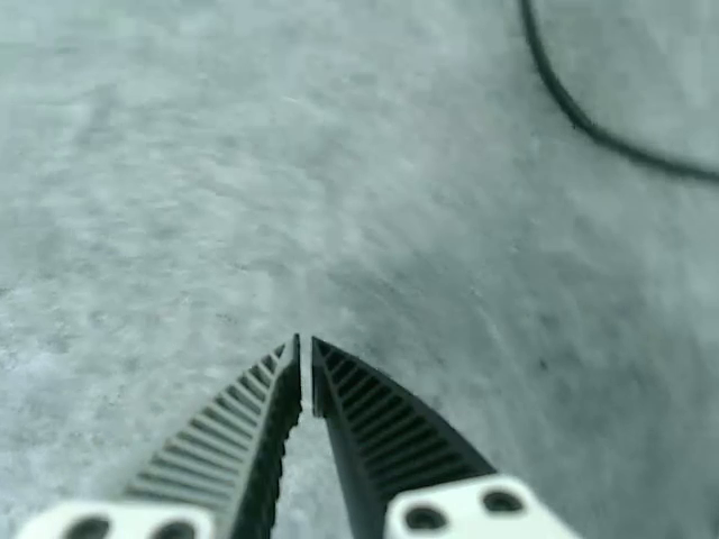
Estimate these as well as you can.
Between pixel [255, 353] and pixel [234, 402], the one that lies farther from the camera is pixel [255, 353].
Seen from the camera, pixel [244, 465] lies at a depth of 8 centimeters.
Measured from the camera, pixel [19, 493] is 15 centimeters away.
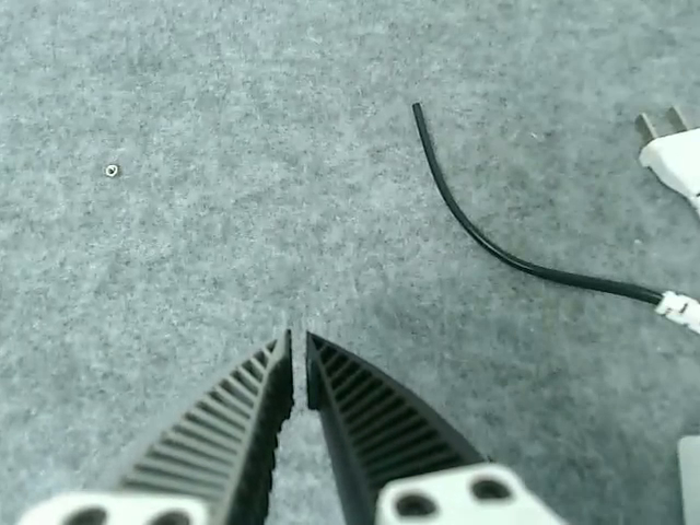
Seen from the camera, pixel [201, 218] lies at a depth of 19 centimeters.
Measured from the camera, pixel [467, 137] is 18 centimeters away.
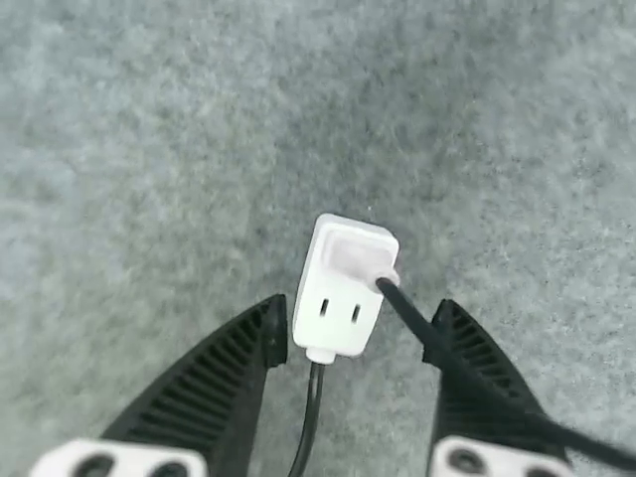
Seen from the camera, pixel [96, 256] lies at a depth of 17 centimeters.
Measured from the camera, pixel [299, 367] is 19 centimeters away.
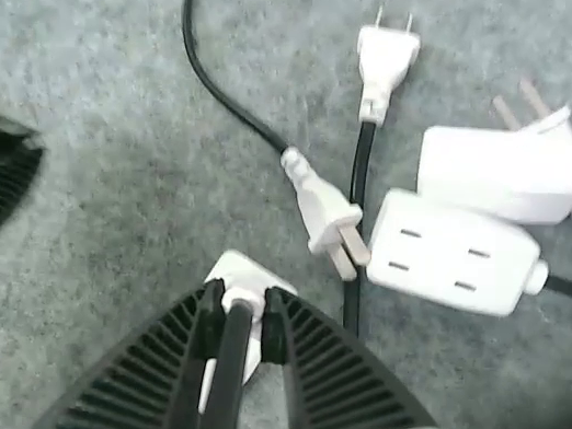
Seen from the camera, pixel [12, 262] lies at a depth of 19 centimeters.
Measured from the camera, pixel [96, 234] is 20 centimeters away.
